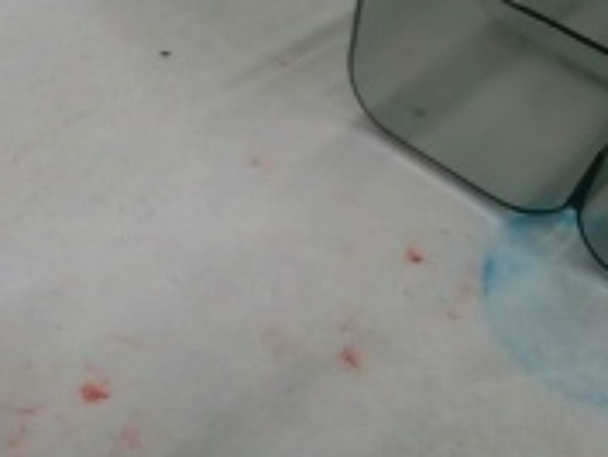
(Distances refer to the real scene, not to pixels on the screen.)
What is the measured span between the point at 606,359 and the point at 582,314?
0.035ft

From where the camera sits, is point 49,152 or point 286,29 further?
point 286,29

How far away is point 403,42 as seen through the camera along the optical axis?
0.16 metres

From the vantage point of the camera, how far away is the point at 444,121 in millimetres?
166

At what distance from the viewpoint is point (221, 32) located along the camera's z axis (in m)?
0.20

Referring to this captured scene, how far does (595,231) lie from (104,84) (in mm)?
118

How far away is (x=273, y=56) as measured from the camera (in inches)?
7.74

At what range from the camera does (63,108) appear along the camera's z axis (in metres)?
0.17

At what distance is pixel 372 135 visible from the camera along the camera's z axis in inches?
7.06

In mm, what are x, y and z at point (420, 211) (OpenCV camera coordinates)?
(26, -4, 165)

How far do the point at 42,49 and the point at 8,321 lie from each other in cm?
8.3

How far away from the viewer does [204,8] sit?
0.680 ft

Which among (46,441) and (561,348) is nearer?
(46,441)

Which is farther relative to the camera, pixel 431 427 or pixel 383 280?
pixel 383 280

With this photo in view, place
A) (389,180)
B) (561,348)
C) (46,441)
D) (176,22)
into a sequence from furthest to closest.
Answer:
(176,22) > (389,180) > (561,348) > (46,441)

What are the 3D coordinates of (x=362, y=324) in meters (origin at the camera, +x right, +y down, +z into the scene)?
(0.011, 0.019, 0.143)

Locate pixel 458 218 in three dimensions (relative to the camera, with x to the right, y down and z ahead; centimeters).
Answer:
(3.4, -0.2, 16.5)

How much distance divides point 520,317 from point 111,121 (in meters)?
0.10

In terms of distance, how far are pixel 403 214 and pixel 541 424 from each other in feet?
0.17

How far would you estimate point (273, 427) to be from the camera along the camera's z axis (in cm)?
12.6

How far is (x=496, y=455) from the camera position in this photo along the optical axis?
0.419 feet

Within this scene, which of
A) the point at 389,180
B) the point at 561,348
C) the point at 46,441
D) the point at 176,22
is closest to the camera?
the point at 46,441

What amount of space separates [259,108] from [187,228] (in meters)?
0.04
